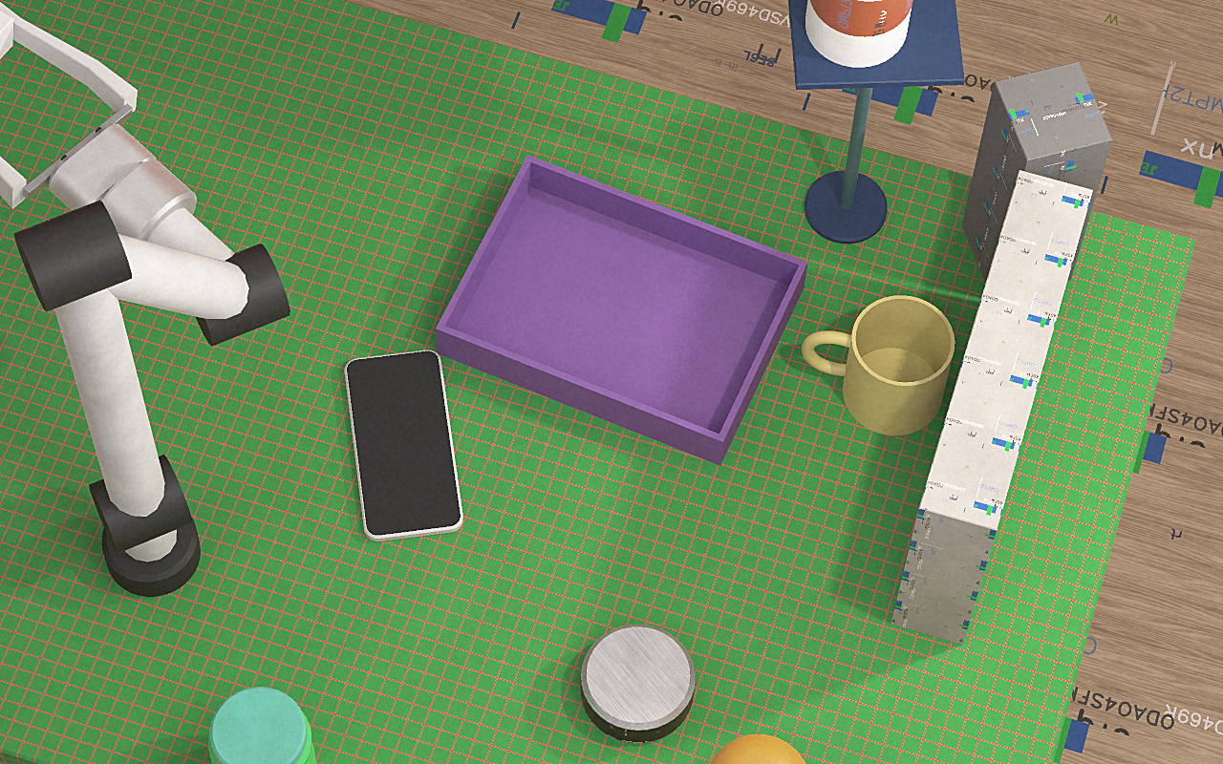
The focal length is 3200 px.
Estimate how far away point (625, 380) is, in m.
2.520
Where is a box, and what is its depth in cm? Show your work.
Pixel: (990, 407)
Edge pixels: (925, 633), (1054, 180)
Size in pixels = sqrt((1054 - 925)^2 + (633 - 180)^2) = 471 px
Actual size ≈ 35.5 cm
Depth = focal length * actual size / size in pixels = 3200 * 35.5 / 471 = 241.2 cm
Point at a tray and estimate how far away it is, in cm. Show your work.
Pixel: (622, 308)
Edge pixels: (477, 250), (767, 365)
Size in pixels = sqrt((767 - 477)^2 + (365 - 250)^2) = 312 px
Actual size ≈ 24.9 cm
Depth = focal length * actual size / size in pixels = 3200 * 24.9 / 312 = 255.4 cm
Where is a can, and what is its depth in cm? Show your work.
Pixel: (637, 683)
Edge pixels: (630, 742), (643, 625)
Size in pixels = sqrt((643 - 630)^2 + (742 - 625)^2) = 118 px
Actual size ≈ 8.9 cm
Depth = focal length * actual size / size in pixels = 3200 * 8.9 / 118 = 241.4 cm
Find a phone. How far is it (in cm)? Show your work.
Pixel: (403, 445)
Edge pixels: (355, 451), (451, 439)
Size in pixels = sqrt((451 - 355)^2 + (451 - 439)^2) = 97 px
Actual size ≈ 7.6 cm
Depth = focal length * actual size / size in pixels = 3200 * 7.6 / 97 = 250.7 cm
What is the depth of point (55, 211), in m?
2.586
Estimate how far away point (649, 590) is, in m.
2.439
